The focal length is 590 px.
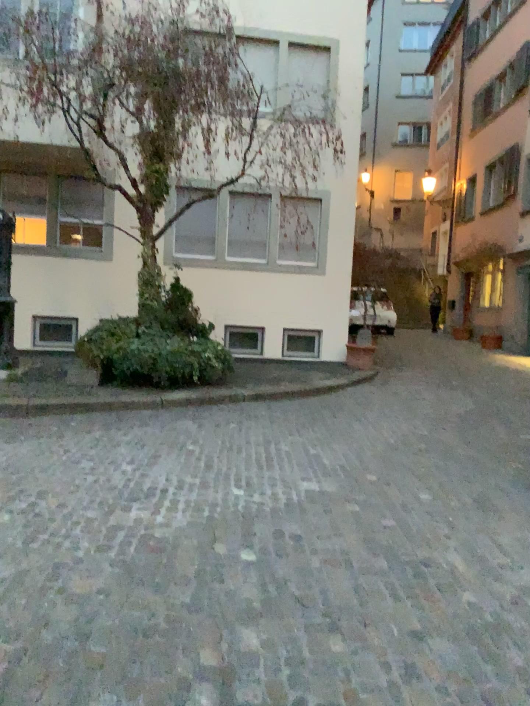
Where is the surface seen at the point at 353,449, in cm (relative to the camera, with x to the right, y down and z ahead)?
(74, 87, 486)

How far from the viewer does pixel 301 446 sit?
4.88m

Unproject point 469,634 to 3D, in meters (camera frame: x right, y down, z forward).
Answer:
(0.83, 1.17, 2.36)

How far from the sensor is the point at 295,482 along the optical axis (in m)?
4.07

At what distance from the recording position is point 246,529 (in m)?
3.27

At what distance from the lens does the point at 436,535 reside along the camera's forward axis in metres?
3.36

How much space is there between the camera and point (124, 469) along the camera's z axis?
412cm

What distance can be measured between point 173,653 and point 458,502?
2466 mm

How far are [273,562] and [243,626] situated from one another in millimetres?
584

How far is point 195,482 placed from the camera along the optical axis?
13.0 ft

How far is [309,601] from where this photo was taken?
8.28 feet

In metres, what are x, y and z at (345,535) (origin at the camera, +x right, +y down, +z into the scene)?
(0.46, 1.07, 3.29)

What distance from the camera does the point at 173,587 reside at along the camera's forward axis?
2572 mm

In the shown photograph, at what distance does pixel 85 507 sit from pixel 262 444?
184 centimetres

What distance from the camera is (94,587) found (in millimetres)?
2516

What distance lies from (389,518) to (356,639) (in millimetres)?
1381
